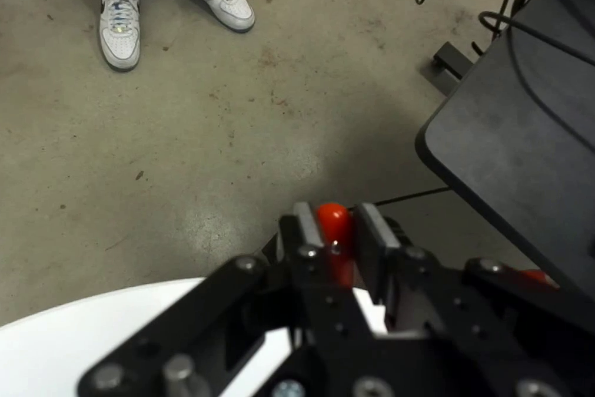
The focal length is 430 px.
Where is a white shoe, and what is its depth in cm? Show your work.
Location: (119, 15)
Opposite edges: (98, 30), (139, 30)
Size in pixels = 139 - 98 = 41 px
True size ≈ 11.0 cm
Distance = focal length · true size / size in pixels = 430 · 11.0 / 41 = 115.4 cm
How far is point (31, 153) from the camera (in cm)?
112.3
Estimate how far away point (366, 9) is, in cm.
146.6
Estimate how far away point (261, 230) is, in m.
1.146
